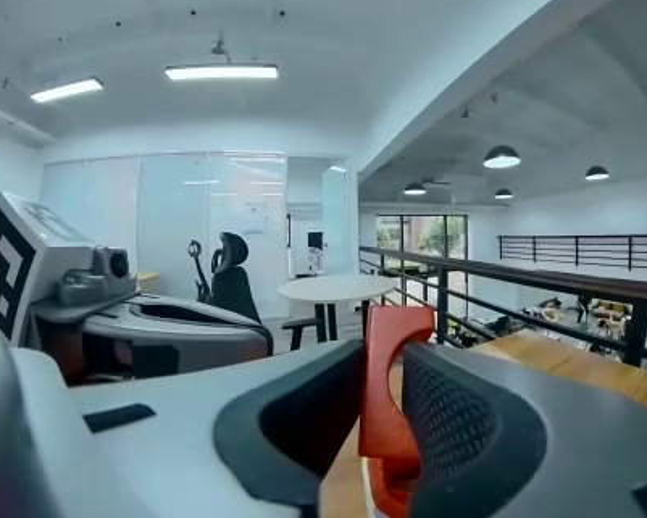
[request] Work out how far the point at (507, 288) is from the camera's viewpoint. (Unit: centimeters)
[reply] 686 cm from the camera.
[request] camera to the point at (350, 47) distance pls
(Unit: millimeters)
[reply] Somewhere near 2462 mm.
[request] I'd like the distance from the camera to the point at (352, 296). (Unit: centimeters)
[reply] I'd estimate 172 cm.
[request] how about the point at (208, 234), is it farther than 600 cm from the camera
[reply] No
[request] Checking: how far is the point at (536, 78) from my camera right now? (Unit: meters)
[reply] The camera is 2.10 m from the point at (536, 78).
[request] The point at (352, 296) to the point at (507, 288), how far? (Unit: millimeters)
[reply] That's roughly 7966 mm.
